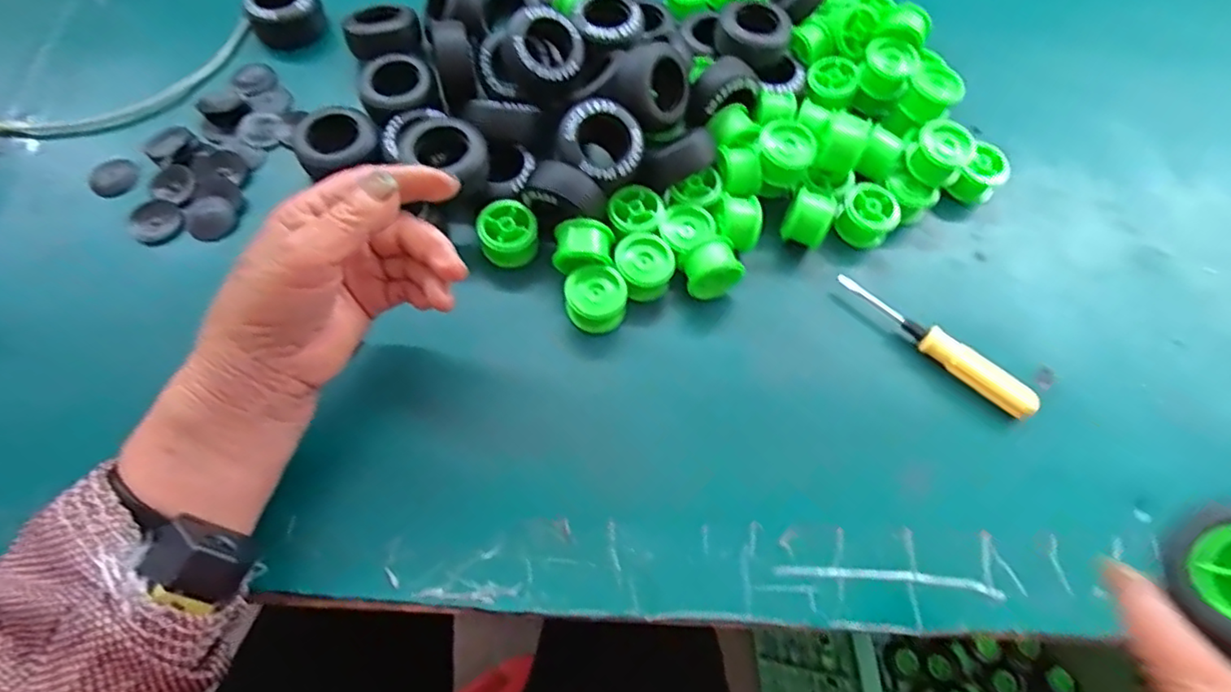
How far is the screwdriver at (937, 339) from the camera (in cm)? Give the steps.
Opposite edges: (838, 275), (1035, 413)
True size across the line of sight ≈ 13.9 cm
Size in the image = √((1035 − 838)² + (413 − 275)²) = 241 px
Focal length ≈ 620 px
Distance from the camera = focal length × true size / size in the image = 620 × 13.9 / 241 = 35.8 cm
